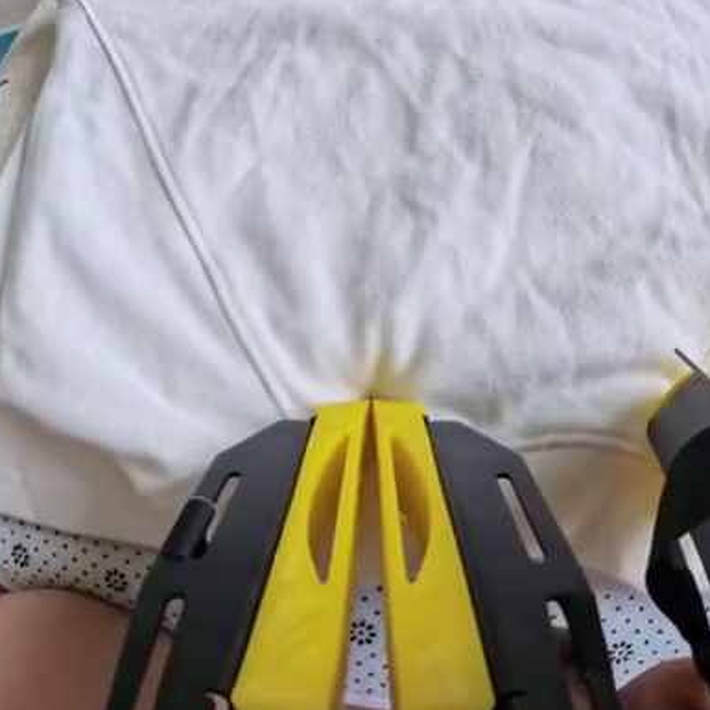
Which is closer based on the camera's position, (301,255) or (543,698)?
(543,698)

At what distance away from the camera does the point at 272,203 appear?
217mm

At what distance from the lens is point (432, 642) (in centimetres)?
6.6

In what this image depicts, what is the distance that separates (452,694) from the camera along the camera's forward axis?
0.06 metres

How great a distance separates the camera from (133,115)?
0.24 metres

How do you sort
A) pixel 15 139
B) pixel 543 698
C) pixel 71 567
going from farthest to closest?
1. pixel 15 139
2. pixel 71 567
3. pixel 543 698

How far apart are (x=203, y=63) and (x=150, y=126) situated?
0.146 ft

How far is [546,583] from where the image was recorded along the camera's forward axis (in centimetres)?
7.3

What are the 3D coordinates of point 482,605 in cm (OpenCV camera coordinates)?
(1.9, 3.8, 7.1)

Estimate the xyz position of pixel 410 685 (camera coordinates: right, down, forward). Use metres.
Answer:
(0.007, 0.044, 0.060)

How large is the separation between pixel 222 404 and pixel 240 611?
129 millimetres

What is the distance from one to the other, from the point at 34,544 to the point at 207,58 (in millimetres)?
259

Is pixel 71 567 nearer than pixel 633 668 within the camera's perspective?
No

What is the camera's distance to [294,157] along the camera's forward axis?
0.22 m

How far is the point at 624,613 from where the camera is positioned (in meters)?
0.17

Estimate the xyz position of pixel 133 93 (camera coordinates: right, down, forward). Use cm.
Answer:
(-12.0, -14.4, 24.9)

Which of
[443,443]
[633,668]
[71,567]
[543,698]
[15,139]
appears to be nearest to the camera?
[543,698]

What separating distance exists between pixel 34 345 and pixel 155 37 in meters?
0.19

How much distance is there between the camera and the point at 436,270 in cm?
19.9

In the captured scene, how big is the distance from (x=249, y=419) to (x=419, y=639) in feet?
0.44

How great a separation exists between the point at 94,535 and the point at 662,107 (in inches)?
12.84

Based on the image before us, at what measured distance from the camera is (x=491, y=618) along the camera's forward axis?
2.69 inches
